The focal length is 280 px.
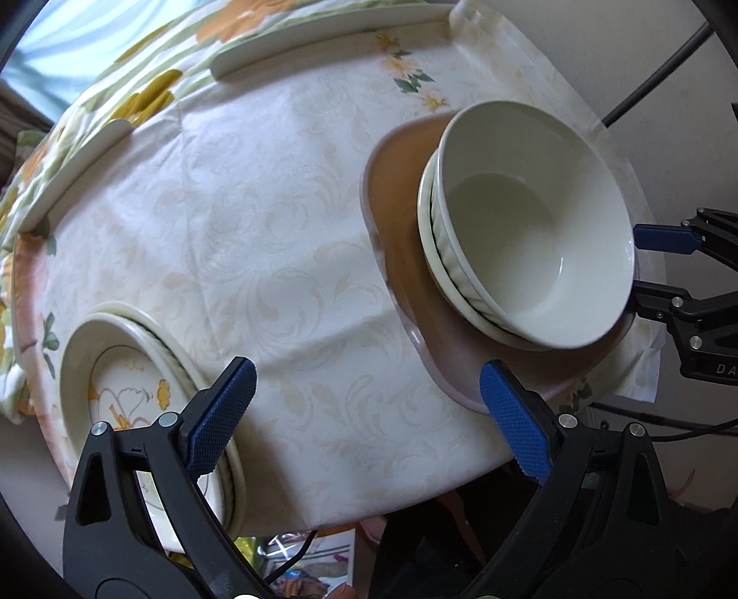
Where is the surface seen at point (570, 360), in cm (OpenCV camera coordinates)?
(9.2, 3.5, 10.2)

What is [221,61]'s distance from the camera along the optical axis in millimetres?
171

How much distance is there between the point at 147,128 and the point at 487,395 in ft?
1.088

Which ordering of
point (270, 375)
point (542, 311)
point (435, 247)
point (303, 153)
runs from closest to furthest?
point (435, 247) → point (542, 311) → point (270, 375) → point (303, 153)

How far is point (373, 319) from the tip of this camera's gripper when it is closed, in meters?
0.034

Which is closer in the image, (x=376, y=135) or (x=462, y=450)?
(x=462, y=450)

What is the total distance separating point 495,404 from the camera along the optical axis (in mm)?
89

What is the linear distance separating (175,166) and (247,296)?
0.136 m

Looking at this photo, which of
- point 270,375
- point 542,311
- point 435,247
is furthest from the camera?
point 270,375

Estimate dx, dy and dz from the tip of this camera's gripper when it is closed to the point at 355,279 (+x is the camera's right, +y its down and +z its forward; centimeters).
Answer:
(-0.8, -3.7, 3.5)

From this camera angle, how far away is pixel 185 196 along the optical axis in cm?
17.4

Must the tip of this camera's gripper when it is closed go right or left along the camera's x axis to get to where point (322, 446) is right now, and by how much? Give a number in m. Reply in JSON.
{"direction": "left", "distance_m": 0.028}

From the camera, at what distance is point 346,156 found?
180mm

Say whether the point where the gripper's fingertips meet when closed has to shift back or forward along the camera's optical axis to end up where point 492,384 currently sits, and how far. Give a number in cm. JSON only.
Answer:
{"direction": "back", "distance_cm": 3.8}

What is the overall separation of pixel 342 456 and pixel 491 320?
0.119m

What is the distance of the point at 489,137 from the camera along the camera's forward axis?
0.378 feet

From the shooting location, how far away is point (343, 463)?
0.145 meters

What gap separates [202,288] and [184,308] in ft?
0.065

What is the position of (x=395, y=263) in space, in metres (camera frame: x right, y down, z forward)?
(0.010, -0.007, 0.109)

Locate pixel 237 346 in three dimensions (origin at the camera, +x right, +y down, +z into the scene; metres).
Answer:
(-0.080, 0.038, 0.157)

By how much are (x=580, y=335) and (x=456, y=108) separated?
19.0cm

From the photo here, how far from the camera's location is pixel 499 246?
0.136m

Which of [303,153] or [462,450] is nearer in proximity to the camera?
[462,450]

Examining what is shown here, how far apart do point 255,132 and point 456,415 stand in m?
0.241

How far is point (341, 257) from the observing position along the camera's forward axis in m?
0.168

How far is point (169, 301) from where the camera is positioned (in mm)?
160

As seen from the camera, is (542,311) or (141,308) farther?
(141,308)
